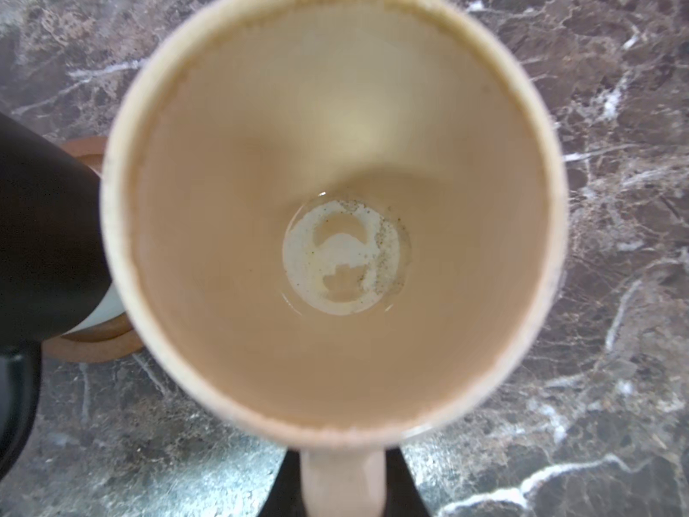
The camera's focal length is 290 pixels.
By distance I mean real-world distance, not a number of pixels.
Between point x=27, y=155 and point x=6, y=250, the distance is 30 millimeters.
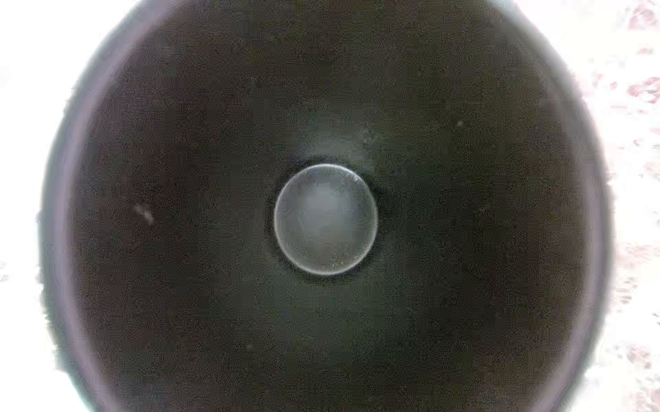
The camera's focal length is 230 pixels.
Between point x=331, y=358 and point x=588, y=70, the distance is 370 millimeters.
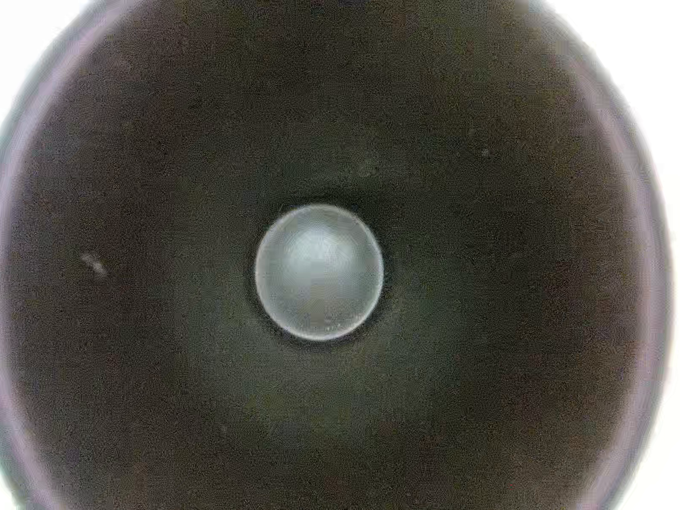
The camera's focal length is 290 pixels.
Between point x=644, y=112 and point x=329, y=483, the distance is 232 millimeters.
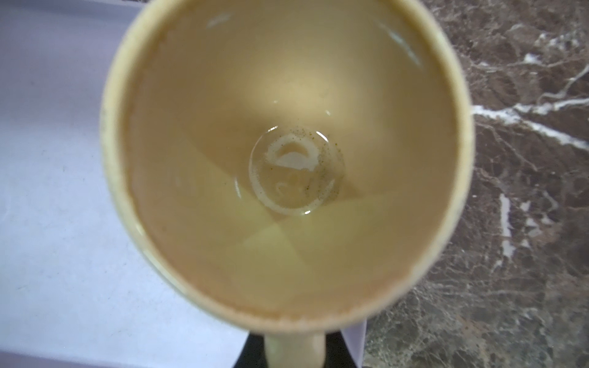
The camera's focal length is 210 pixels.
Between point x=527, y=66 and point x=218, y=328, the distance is 264 millimeters.
